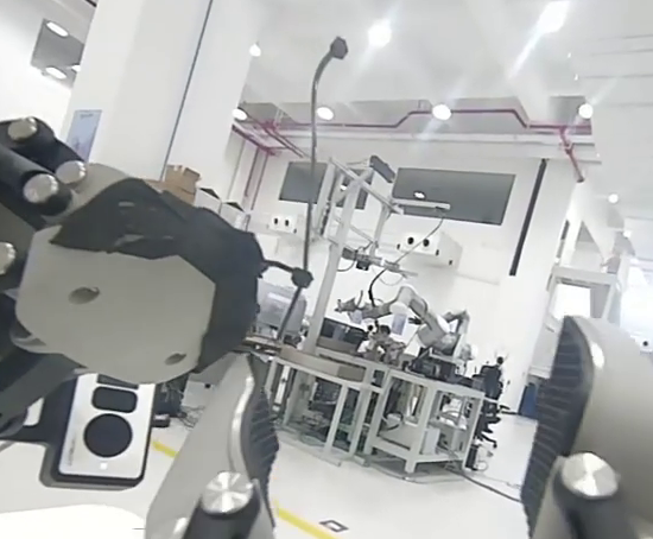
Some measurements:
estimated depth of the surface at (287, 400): 4.5m.
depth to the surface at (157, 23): 5.4m.
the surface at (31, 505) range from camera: 2.1m.
